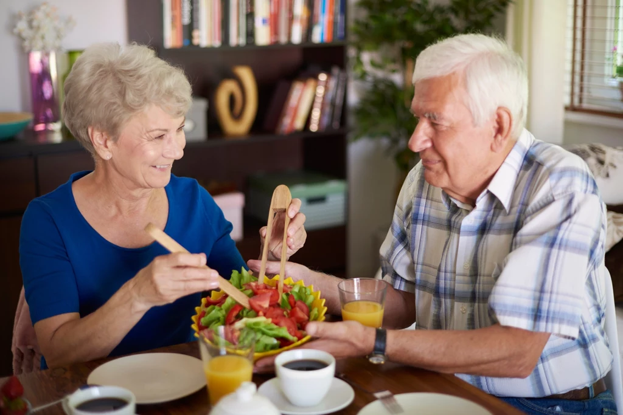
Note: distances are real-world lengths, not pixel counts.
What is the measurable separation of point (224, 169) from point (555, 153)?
2542 mm

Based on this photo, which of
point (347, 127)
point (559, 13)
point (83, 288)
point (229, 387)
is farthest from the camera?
point (347, 127)

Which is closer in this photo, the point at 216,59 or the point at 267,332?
the point at 267,332

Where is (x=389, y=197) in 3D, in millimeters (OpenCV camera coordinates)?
(486, -61, 4332)

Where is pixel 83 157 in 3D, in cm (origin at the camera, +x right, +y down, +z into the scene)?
(-100, -22, 304)

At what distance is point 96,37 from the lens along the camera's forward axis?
3344 millimetres

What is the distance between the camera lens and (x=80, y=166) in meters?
3.04

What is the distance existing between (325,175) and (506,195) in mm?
2460

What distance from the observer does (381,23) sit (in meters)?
3.62

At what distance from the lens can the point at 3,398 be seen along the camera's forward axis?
1056 millimetres

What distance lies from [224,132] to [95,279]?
1.95 m

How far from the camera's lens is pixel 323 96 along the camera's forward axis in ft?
12.1

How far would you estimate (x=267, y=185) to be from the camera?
148 inches

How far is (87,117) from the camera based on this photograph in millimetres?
1697

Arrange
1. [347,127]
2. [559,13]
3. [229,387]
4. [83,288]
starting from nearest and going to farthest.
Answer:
[229,387], [83,288], [559,13], [347,127]

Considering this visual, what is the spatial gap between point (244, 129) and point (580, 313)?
239cm

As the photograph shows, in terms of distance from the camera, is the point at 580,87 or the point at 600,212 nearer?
the point at 600,212

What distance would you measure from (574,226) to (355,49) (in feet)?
9.13

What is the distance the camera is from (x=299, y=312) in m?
1.39

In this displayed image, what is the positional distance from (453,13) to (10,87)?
7.23ft

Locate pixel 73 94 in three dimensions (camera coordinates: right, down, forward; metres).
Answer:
(-0.58, -0.28, 1.70)

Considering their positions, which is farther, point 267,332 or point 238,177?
point 238,177

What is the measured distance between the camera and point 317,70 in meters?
3.72
